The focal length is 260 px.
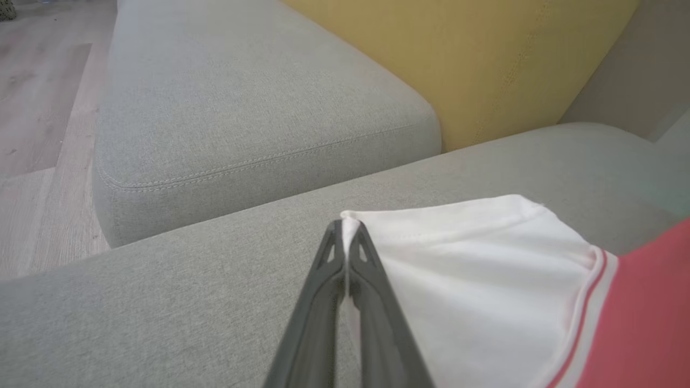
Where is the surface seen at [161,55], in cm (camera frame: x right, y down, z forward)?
(-34.5, -28.3, 47.9)

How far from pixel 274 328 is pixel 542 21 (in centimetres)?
52.0

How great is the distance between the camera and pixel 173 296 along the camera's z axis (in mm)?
175

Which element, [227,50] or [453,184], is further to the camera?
[227,50]

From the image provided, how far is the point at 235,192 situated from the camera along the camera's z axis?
0.338 meters

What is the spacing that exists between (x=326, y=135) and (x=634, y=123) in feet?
2.120

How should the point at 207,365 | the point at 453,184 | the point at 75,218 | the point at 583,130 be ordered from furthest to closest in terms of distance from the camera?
the point at 75,218 > the point at 583,130 > the point at 453,184 > the point at 207,365

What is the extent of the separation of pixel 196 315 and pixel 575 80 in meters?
0.719

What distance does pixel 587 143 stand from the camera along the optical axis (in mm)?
391

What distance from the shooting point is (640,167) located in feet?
1.147

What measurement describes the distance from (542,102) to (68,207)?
115.5 cm

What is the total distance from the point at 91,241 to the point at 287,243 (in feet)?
2.315

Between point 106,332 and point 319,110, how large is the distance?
352 millimetres

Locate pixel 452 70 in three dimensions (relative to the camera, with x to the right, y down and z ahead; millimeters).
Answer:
(203, -256, 494)

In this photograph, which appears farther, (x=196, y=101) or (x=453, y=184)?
(x=196, y=101)

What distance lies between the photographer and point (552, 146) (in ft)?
1.211

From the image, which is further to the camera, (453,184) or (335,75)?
(335,75)

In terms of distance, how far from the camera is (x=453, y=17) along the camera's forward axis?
45.7 cm

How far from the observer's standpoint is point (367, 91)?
456 millimetres

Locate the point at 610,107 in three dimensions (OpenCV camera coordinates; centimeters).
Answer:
(57.1, -21.2, 53.9)

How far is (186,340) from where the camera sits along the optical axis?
0.155 meters

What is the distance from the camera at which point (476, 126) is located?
1.651 feet

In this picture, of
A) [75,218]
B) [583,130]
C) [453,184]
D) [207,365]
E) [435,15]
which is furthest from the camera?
[75,218]
